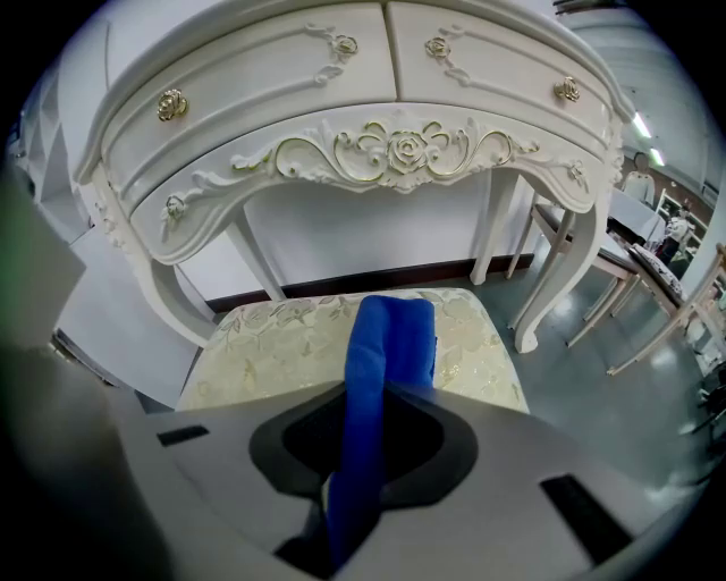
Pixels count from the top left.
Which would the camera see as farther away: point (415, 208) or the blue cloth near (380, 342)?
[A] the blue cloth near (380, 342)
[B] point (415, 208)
[B] point (415, 208)
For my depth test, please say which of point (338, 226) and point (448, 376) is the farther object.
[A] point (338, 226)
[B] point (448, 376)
[A] point (338, 226)
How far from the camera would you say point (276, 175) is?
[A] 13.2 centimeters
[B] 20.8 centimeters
[A] 13.2 centimeters
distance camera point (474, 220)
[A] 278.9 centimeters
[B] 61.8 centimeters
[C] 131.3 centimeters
[B] 61.8 centimeters
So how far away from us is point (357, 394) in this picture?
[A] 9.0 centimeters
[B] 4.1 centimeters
[A] 9.0 centimeters
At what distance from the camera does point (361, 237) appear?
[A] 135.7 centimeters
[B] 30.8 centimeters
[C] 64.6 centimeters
[C] 64.6 centimeters
